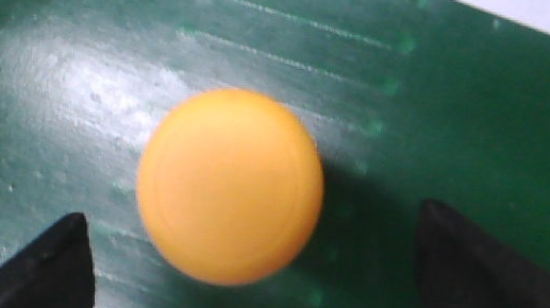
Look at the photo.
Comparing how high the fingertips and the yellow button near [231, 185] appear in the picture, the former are lower.
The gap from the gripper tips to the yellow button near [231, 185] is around 0.016m.
